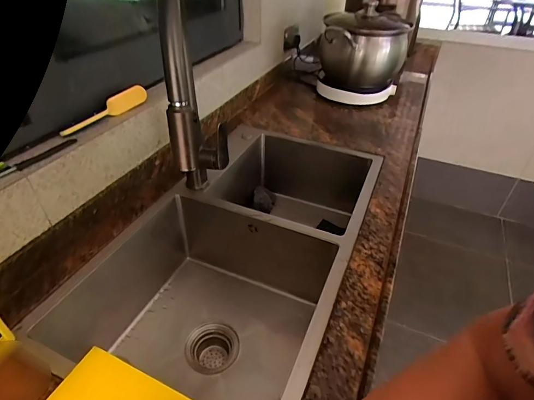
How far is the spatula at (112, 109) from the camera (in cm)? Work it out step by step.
Opposite edges: (59, 134), (146, 90)
True span ≈ 18.9 cm
Span in the image = √((146 - 59)² + (134 - 90)²) = 97 px
Focal length ≈ 350 px
Distance from the camera = focal length · true span / span in the image = 350 · 18.9 / 97 = 68.2 cm
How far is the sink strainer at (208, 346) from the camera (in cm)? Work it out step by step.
Opposite edges: (184, 348), (239, 348)
True span ≈ 12.0 cm
Span in the image = 239 - 184 = 55 px
Distance from the camera = focal length · true span / span in the image = 350 · 12.0 / 55 = 76.4 cm
